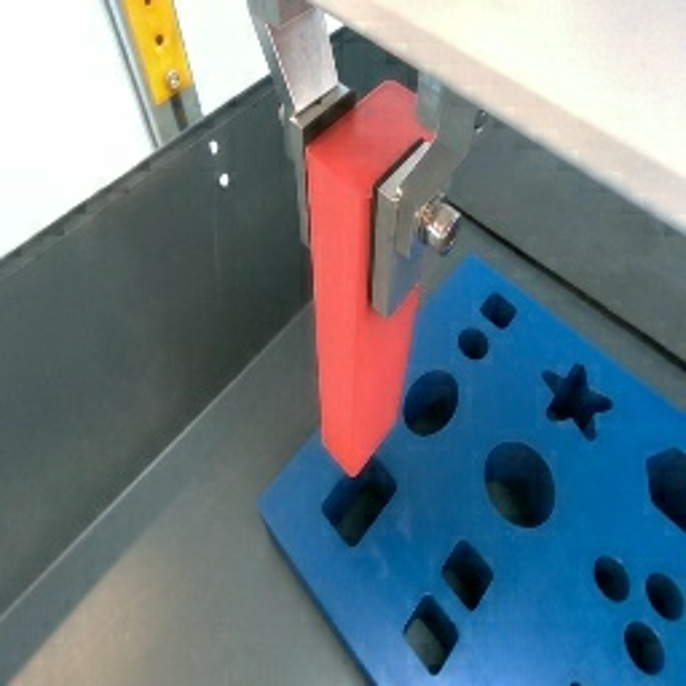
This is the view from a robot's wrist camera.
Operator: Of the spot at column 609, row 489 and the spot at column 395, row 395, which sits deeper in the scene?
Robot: The spot at column 609, row 489
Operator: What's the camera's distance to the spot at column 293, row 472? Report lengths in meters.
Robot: 0.266 metres
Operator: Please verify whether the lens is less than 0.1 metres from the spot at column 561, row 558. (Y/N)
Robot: N
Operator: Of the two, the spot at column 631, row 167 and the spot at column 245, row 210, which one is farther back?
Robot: The spot at column 245, row 210
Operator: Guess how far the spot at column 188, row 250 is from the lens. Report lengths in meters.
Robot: 0.304 metres
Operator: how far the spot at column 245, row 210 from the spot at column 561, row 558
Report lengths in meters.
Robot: 0.276 metres
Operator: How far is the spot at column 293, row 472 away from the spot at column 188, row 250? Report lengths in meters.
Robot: 0.143 metres
